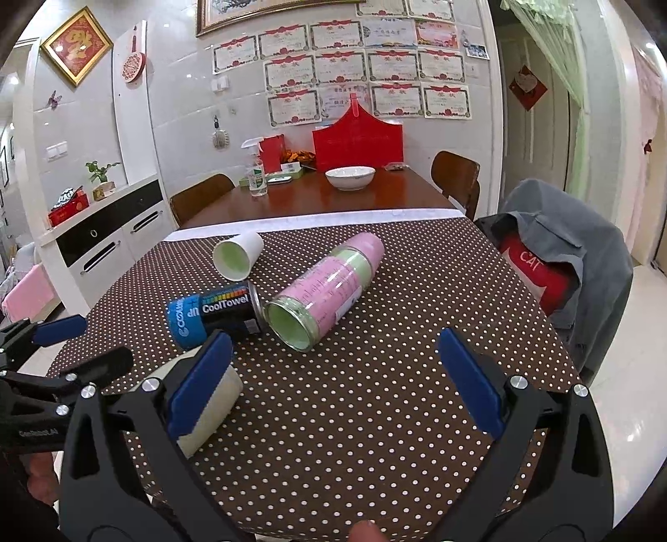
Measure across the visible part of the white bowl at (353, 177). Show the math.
Real size ≈ 14.9 cm
Edge pixels: (328, 179), (373, 177)
Apparent size = sqrt((373 - 328)^2 + (179 - 177)^2) = 45 px
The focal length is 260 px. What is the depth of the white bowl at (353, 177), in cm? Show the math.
Distance = focal length * real size / apparent size = 260 * 14.9 / 45 = 86.1 cm
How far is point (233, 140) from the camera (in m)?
1.28
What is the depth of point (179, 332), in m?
0.25
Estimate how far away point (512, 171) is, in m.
1.90
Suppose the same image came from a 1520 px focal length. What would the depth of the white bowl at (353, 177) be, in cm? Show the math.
Distance = focal length * real size / apparent size = 1520 * 14.9 / 45 = 503.3 cm
